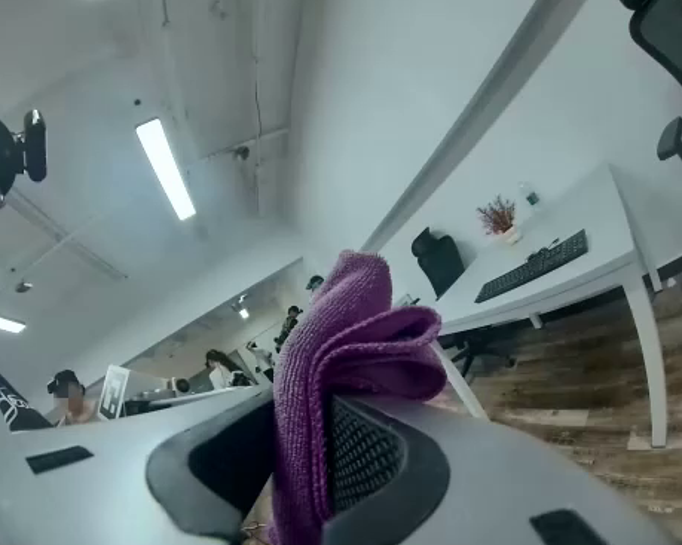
point (x=222, y=438) depth (from camera) ... 0.06 m
real distance point (x=291, y=376) to point (x=379, y=337) ... 0.04 m
line length point (x=329, y=260) to point (x=296, y=196) ... 1.08 m
far object point (x=329, y=260) vs point (x=291, y=376) ... point (x=329, y=260)
point (x=296, y=196) or point (x=330, y=418) farther away ... point (x=296, y=196)
point (x=379, y=337) z distance from camera ... 0.10 m
